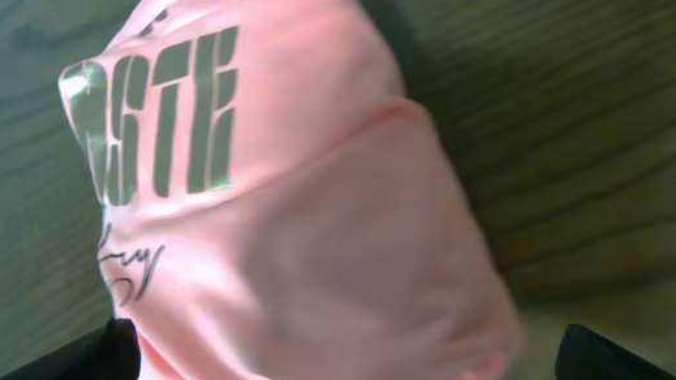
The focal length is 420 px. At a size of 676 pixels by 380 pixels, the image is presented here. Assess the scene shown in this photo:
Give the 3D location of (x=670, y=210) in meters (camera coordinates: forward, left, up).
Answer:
(0.130, -0.105, -0.006)

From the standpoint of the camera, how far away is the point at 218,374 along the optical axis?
0.130m

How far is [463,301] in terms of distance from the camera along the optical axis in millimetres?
114

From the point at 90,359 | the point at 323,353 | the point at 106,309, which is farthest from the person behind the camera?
the point at 106,309

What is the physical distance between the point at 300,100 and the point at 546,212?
0.301 feet

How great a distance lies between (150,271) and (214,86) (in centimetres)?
7.0

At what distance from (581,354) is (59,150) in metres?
0.256

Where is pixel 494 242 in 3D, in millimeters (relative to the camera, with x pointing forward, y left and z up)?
(146, -55, -19)

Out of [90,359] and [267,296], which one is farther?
[267,296]

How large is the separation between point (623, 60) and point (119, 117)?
0.190 m

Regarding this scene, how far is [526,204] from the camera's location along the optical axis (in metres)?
0.145

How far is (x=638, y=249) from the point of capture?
0.131 metres

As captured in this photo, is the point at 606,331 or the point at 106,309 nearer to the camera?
the point at 606,331

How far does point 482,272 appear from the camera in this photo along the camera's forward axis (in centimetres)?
11.9

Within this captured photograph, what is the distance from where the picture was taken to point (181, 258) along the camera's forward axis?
14.3 centimetres

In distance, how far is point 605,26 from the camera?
15.0 centimetres

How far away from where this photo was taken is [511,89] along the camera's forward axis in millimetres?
156

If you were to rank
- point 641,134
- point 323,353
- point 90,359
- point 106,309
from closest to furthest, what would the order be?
point 90,359
point 323,353
point 641,134
point 106,309

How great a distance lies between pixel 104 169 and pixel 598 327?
189mm

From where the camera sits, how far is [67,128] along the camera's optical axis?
234 mm

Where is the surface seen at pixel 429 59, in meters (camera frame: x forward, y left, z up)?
(0.170, -0.037, 0.052)

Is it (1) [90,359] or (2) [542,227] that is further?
(2) [542,227]
